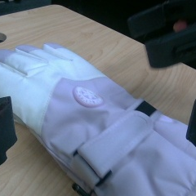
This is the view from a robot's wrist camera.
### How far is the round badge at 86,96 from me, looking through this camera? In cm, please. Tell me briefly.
15.6 cm.

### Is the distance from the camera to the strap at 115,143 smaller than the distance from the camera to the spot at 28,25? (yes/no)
Yes

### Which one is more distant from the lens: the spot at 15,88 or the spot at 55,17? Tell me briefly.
the spot at 55,17

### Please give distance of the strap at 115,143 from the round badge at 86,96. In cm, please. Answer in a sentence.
They're about 4.7 cm apart.

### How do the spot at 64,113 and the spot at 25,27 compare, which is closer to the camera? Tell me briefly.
The spot at 64,113, by the look of it.

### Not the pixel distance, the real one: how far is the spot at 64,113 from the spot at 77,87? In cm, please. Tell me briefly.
About 2.7 cm apart.

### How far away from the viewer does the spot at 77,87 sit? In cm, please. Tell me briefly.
16.1 cm.

